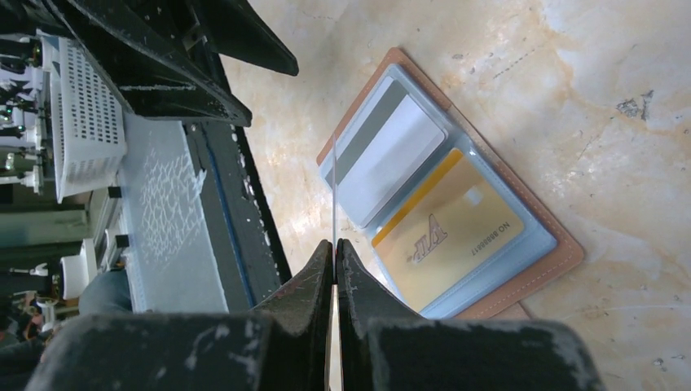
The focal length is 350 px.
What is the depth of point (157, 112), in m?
0.221
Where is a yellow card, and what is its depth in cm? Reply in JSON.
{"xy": [454, 223], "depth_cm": 18.7}
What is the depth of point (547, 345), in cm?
3.2
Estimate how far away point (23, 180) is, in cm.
276.4
